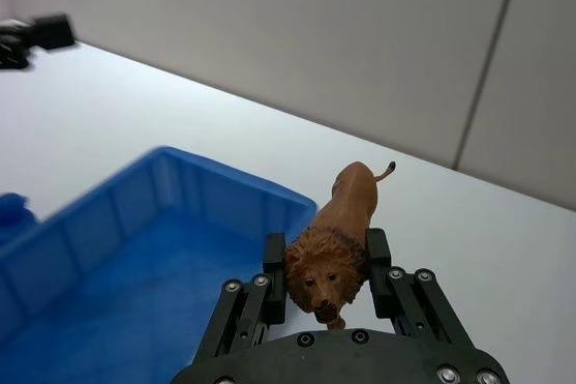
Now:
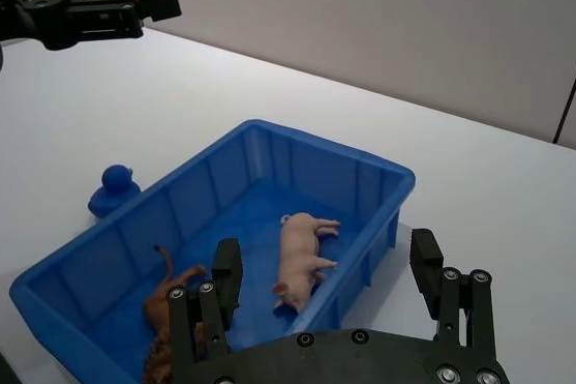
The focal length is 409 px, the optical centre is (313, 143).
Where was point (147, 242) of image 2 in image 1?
[38, 279]
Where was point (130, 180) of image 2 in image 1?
[24, 209]
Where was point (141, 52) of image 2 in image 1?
[49, 62]
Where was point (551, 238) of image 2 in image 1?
[443, 261]
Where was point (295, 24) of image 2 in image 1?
[215, 44]
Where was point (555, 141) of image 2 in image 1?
[456, 167]
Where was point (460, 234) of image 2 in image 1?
hidden
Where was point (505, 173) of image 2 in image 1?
[407, 198]
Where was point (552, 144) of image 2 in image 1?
[454, 171]
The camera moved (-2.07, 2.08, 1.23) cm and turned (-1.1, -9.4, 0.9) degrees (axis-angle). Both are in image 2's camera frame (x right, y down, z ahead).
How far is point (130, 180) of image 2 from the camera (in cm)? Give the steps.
Same point in image 1: (24, 209)
Lens distortion: small
Without the rotation = (24, 209) rotated by (1.1, 9.4, -0.9) degrees = (116, 199)
Parallax in y = 199 - 180 = 19 px
Pixels from centre = 199 - 143 = 56 px
Depth = (focal length × move down - pixels from centre × move ahead) / parallax = (409 × 2.08 - 56 × 1.23) / 19 = (850.72 - 68.88) / 19 = 781.84 / 19 = 41.1 cm
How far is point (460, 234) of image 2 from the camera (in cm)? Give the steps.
Same point in image 1: hidden, so can't triangulate
Estimated depth ≈ 37.1 cm
